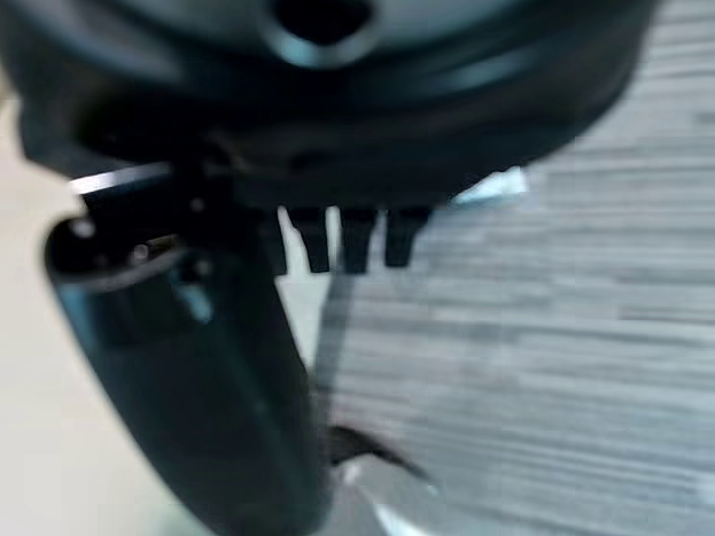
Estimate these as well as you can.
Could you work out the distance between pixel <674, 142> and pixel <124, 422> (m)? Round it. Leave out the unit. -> 0.91
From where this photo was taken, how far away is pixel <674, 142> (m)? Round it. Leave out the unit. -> 0.66
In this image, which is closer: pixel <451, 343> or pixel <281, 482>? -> pixel <281, 482>
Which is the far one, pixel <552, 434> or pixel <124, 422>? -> pixel <552, 434>
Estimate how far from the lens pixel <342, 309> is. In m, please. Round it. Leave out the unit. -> 0.73
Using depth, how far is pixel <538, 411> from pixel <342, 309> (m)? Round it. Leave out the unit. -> 0.39
